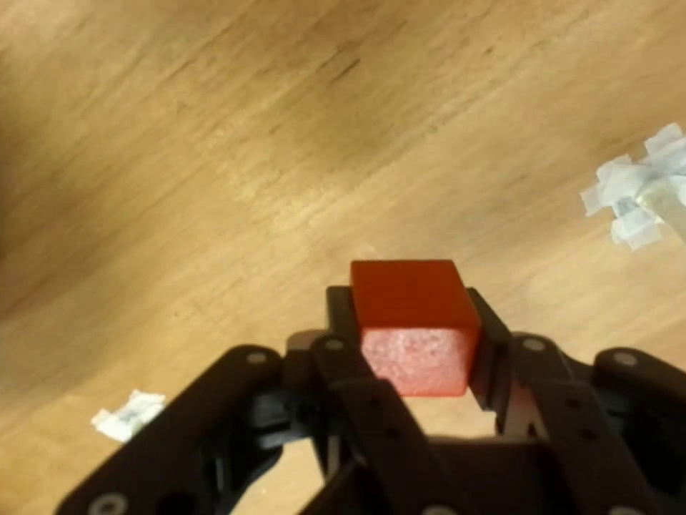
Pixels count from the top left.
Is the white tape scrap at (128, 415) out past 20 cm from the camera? Yes
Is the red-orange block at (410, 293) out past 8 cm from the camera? Yes
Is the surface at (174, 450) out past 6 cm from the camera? Yes
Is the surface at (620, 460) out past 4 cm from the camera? Yes
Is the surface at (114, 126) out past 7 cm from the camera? Yes
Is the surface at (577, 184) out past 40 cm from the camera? No
